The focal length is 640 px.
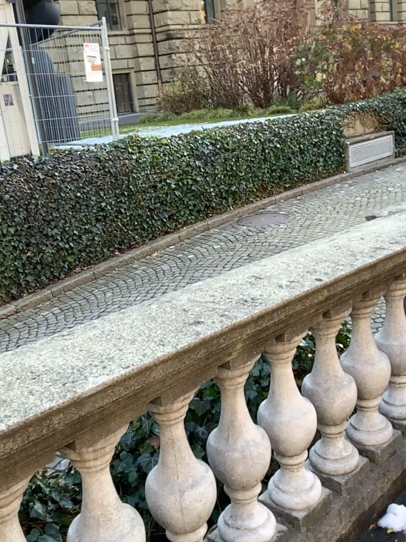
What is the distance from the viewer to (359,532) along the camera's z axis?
237 centimetres

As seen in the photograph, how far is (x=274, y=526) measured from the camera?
2.02m

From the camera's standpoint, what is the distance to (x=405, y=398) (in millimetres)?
2613

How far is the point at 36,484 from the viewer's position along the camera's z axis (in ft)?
8.28

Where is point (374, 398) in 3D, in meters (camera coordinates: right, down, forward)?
(0.67, 0.50, 2.52)

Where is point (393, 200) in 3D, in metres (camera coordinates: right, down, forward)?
(0.90, -0.33, 3.03)

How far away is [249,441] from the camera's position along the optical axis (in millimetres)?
1930

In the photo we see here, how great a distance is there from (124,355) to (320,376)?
1.03 m

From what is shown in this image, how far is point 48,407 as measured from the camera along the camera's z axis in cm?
124

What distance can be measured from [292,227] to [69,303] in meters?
1.08

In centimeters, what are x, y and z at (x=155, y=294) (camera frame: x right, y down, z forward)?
(-13, 7, 181)

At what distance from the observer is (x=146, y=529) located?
6.46 ft

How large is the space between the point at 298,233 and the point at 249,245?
0.25m

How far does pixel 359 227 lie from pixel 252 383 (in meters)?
0.75

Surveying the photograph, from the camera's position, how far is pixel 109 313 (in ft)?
5.55

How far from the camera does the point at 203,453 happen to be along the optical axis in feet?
7.64
